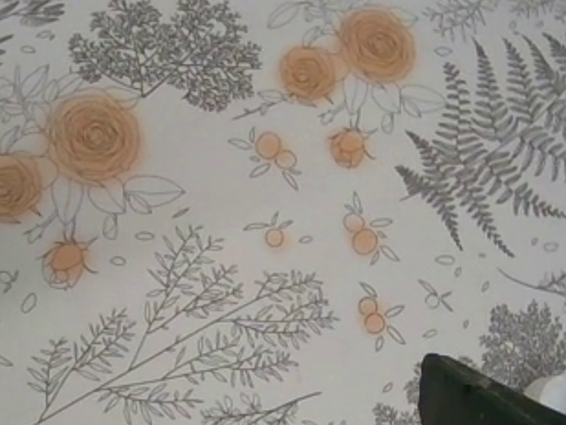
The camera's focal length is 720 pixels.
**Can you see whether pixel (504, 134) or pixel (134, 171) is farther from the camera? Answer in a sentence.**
The farther one is pixel (504, 134).

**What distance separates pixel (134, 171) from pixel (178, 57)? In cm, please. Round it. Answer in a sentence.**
That's roughly 6 centimetres.

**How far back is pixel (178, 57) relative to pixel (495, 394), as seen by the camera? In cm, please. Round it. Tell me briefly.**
Something like 21 centimetres.

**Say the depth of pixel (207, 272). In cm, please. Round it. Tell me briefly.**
Around 30 centimetres.

